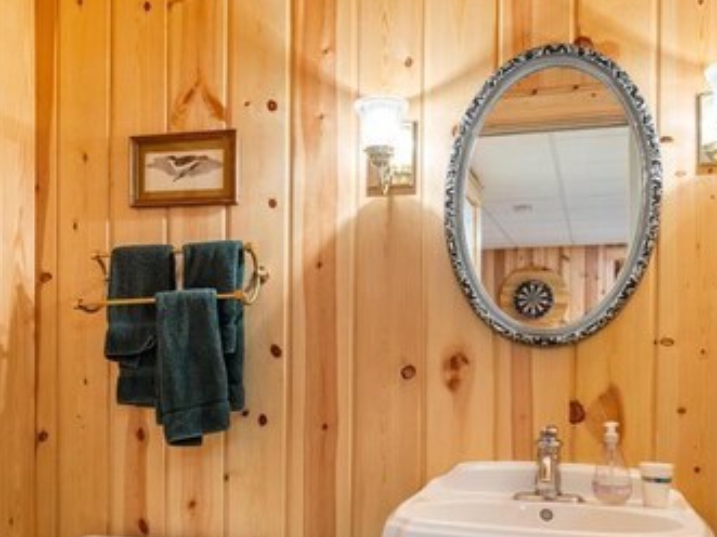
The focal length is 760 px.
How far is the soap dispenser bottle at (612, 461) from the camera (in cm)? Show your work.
Edge pixels: (613, 421), (612, 505)
True size ≈ 18.5 cm
Apparent size = √((613 − 612)² + (505 − 421)²) = 84 px
Depth = focal length × true size / apparent size = 760 × 18.5 / 84 = 167.4 cm
